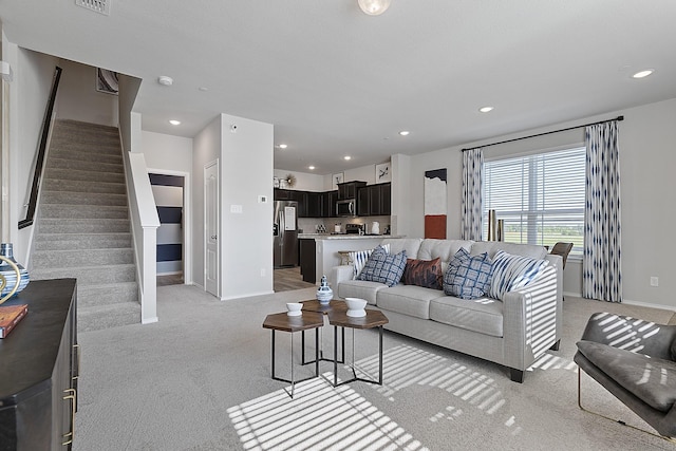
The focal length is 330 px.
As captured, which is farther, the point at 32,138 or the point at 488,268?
the point at 32,138

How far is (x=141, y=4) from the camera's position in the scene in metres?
2.37

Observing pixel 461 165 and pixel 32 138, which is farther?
pixel 461 165

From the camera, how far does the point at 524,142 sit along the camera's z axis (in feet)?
18.2

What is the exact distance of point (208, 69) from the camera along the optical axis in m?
3.36

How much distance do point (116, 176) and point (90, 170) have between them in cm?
39

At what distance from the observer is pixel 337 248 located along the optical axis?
6105mm

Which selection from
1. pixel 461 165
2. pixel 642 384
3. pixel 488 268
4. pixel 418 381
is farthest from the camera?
pixel 461 165

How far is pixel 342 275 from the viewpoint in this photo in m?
3.79

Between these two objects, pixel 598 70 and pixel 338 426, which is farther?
pixel 598 70

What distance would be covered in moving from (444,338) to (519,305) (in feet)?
2.27

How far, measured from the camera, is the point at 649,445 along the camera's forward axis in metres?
1.63

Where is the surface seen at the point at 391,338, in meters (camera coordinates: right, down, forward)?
(0.52, 1.10, 3.18)

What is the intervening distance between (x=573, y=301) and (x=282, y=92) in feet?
16.0

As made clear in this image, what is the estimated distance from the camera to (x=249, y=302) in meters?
4.57

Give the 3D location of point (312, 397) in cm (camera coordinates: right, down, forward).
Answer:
(-17, 110, 209)

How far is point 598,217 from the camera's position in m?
4.70

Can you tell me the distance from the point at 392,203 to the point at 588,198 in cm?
360

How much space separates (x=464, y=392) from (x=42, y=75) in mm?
5909

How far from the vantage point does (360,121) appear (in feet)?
16.7

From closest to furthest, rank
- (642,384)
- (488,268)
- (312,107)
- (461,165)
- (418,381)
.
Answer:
(642,384) < (418,381) < (488,268) < (312,107) < (461,165)

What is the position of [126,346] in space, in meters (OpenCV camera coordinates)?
(-1.91, 1.10, 2.96)

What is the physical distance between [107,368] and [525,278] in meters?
3.33
